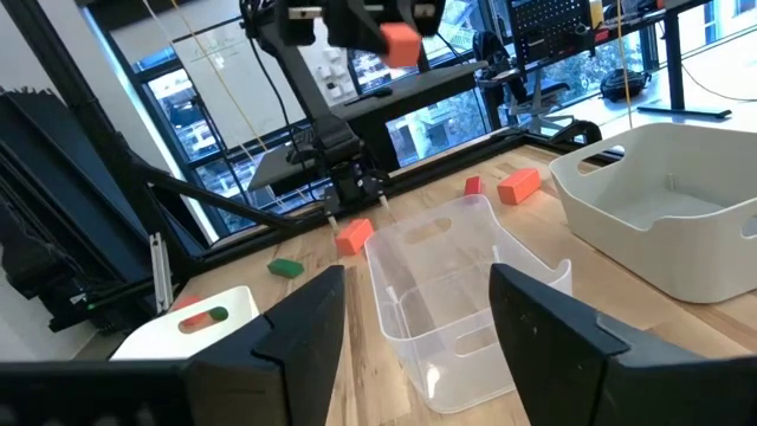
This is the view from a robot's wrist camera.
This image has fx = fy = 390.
Q1. fingers to the orange-red block @ <403, 39> how far
a. 279 millimeters
b. 172 millimeters
c. 106 millimeters
A1. a. 279 millimeters

